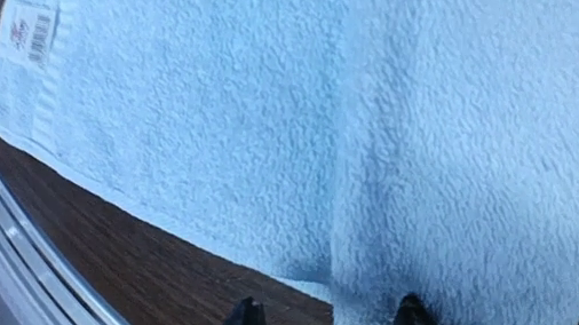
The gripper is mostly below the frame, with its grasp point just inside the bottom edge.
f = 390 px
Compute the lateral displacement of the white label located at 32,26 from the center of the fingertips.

left: 145mm

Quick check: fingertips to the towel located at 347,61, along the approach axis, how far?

26mm

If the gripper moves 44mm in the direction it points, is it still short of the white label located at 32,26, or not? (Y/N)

Y

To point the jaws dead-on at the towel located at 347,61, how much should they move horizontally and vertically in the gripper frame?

right: 4mm and up: 60mm

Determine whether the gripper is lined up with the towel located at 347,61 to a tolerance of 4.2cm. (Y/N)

N

